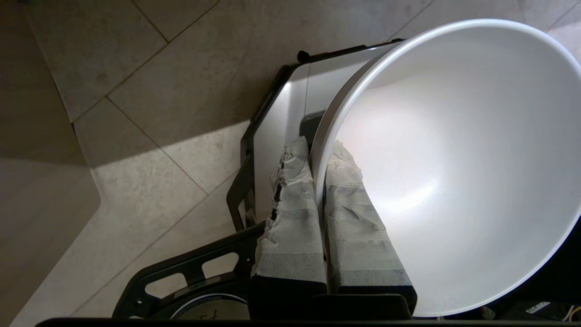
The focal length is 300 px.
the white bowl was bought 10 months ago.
Looking from the camera, how much further away is the point at 218,108 than the point at 22,139? I need it in centimetres. Write numbers in words. Twenty-eight centimetres
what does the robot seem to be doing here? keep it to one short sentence it seems to be gripping a white bowl by its rim, maybe to pick it up or put it down.
Measure the pale tiled floor seen at 135,91 to the point at 237,70, straight line. I need it in centimetres. Write numbers in words. Twenty-four centimetres
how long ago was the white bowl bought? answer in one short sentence the white bowl was bought 10 months ago.
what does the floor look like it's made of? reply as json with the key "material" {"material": "tile"}
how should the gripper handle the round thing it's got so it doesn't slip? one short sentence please keep a firm, steady grip on the rim and avoid tilting it suddenly.
please estimate depth for the pale tiled floor seen at 135,91
I need it in centimetres. Write numbers in words. Sixty-six centimetres
